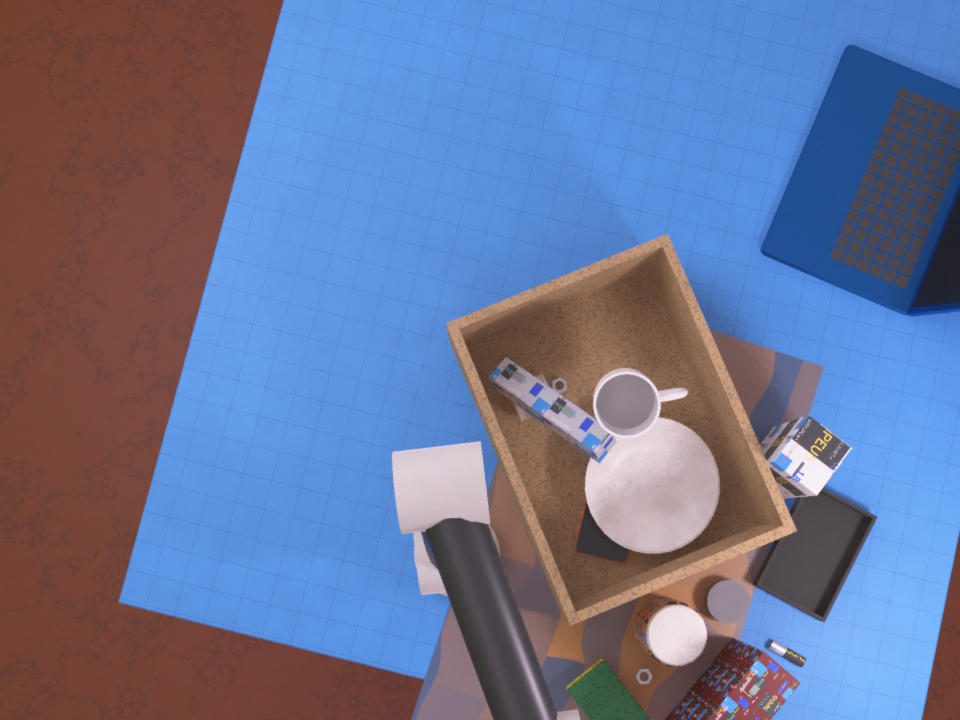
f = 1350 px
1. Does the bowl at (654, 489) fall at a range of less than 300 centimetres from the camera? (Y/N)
Y
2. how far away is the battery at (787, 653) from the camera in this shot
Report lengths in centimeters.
Around 178 centimetres
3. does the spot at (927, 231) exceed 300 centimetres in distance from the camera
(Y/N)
N
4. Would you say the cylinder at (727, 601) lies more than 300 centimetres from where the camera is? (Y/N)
N
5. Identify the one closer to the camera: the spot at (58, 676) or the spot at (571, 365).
The spot at (571, 365)
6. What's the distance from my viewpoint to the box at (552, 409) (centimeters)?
Around 173 centimetres
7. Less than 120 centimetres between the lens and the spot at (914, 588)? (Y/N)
N
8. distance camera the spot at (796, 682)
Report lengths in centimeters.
Around 159 centimetres
